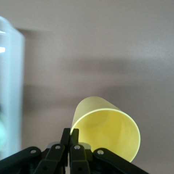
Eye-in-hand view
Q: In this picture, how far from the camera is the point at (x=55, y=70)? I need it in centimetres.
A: 32.4 cm
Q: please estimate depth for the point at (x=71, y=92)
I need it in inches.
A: 13.3 in
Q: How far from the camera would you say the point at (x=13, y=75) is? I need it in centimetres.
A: 26.7 cm
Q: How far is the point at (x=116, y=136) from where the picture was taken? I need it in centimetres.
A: 20.5 cm
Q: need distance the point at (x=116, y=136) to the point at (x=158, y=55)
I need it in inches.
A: 9.4 in
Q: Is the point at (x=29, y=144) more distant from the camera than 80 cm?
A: no
